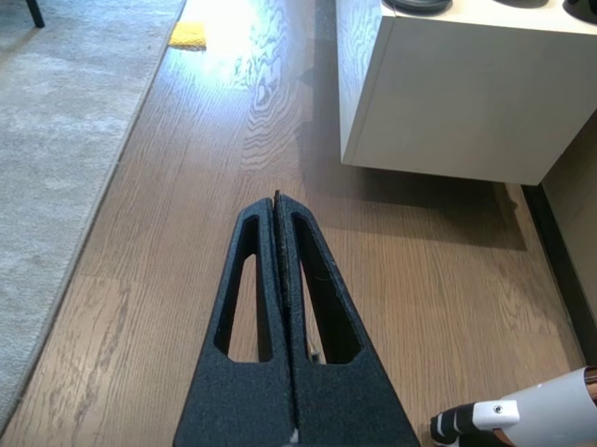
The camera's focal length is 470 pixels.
The estimated depth of point column 459, row 70 from the camera is 31.2 inches.
In this image, the depth of point column 529, row 290 is roughly 37.4 inches.
distance from point column 459, row 70 to point column 529, row 290 is roughly 17.4 inches
Point column 445, row 416 and point column 21, row 327 are 26.3 inches apart.
